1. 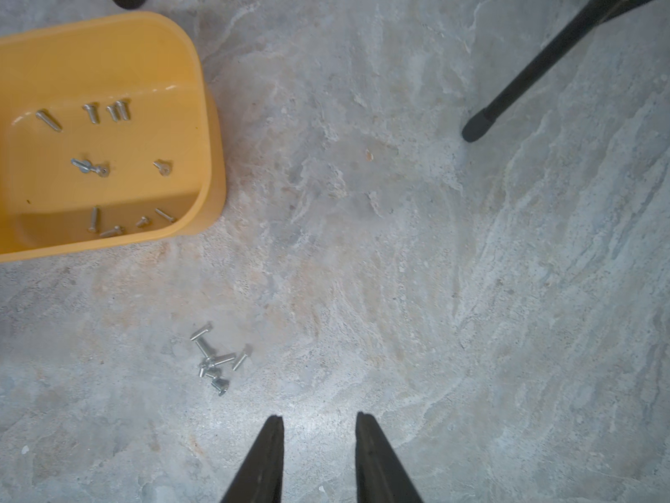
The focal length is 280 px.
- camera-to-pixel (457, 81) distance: 28.9 cm
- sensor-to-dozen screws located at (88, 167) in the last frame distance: 27.5 cm
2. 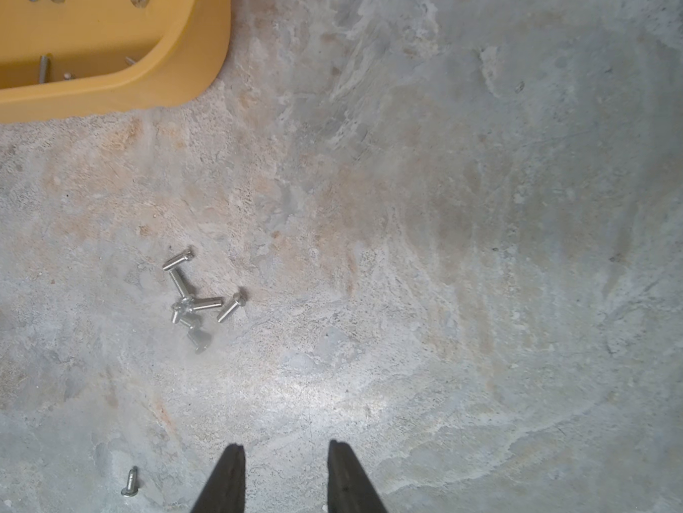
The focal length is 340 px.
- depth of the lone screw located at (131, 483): 23.6 cm
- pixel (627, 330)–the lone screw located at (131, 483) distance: 33.7 cm
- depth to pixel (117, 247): 22.1 cm
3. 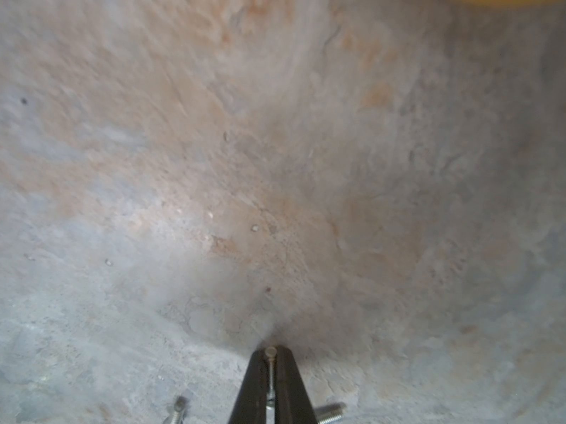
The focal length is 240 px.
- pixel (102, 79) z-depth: 6.4 cm
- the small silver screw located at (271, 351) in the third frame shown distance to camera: 9.2 cm
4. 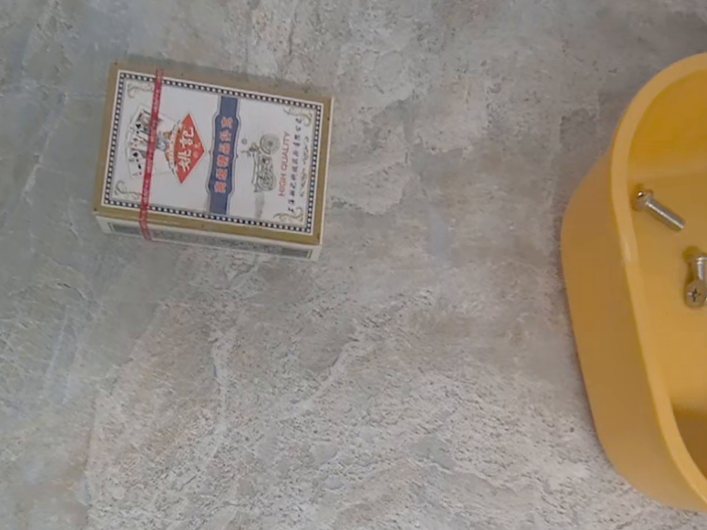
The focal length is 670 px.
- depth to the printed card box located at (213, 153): 26.7 cm
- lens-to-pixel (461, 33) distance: 32.1 cm
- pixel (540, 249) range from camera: 29.9 cm
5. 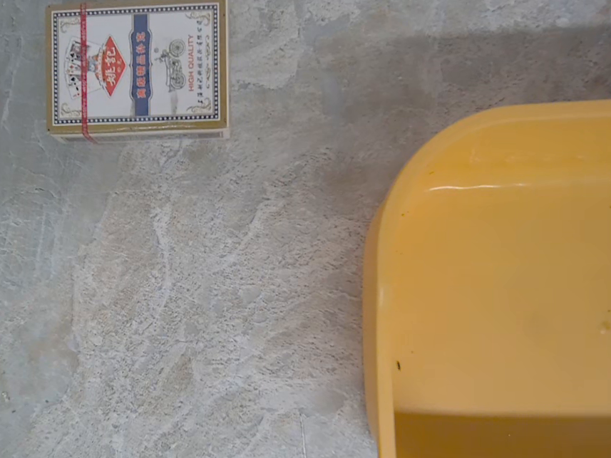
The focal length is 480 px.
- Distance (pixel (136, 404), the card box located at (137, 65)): 15.5 cm
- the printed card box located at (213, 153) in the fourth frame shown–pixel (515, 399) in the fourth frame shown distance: 15.3 cm
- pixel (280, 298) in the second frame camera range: 21.6 cm
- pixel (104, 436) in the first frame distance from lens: 26.8 cm
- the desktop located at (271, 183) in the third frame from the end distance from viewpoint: 7.3 cm
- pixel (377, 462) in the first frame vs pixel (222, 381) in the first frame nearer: Pixel (377, 462) in the first frame
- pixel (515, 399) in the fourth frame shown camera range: 27.9 cm
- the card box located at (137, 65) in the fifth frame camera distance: 21.7 cm
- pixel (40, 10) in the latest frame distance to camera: 23.0 cm
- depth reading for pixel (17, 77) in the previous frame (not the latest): 28.1 cm
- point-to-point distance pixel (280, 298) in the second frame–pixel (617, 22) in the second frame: 21.8 cm
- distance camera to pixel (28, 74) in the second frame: 21.0 cm
